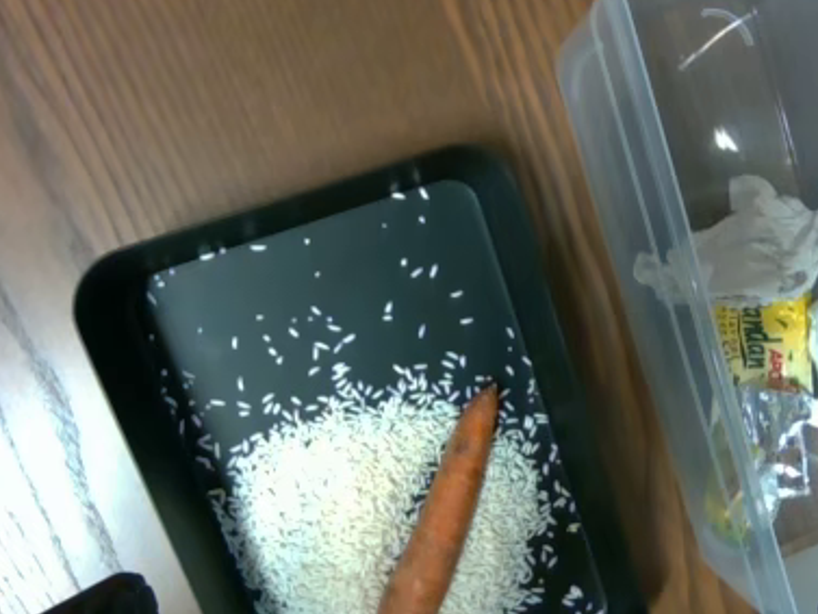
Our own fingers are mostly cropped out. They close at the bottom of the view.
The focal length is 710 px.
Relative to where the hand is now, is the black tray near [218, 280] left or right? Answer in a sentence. To reach the black tray near [218, 280], the hand has to go left.
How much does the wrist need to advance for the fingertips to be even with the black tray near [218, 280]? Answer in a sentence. Along where the gripper points, the separation between its tips and the black tray near [218, 280] is 23.2cm.
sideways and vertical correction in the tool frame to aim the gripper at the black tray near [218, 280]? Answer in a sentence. The sideways and vertical offset from the gripper's axis to the black tray near [218, 280] is 12.2cm to the left and 3.7cm down.
